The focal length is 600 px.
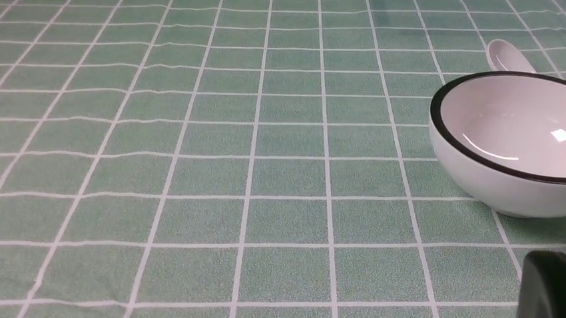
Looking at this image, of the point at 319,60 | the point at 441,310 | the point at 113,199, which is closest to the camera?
the point at 441,310

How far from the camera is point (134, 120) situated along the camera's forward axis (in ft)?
1.380

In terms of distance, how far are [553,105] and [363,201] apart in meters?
0.132

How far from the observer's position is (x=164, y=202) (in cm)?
35.1

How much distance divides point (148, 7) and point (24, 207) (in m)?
0.283

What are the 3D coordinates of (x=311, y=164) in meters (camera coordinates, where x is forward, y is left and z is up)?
(0.379, -0.018, -0.004)

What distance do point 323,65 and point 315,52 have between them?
25 millimetres

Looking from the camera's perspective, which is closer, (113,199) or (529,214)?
(529,214)

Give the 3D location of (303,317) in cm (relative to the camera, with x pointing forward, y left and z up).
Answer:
(28.4, -1.0, -7.4)

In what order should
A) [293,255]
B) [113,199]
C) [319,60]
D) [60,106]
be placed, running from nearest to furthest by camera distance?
1. [293,255]
2. [113,199]
3. [60,106]
4. [319,60]

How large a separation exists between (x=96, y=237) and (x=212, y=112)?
13.3cm

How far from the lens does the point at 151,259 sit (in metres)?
0.316

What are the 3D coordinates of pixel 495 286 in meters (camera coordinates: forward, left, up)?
(0.295, -0.106, -0.064)

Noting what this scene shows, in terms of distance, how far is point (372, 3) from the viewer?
587 millimetres

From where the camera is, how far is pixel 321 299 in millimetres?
292

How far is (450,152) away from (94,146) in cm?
22.5

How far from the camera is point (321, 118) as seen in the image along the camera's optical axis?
1.388 feet

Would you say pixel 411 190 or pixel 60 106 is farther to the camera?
pixel 60 106

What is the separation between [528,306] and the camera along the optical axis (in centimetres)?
10.9

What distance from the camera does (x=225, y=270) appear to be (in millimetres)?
309

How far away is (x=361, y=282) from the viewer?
30.0 centimetres

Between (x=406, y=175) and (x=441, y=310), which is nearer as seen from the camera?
(x=441, y=310)

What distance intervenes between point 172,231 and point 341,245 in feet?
0.299
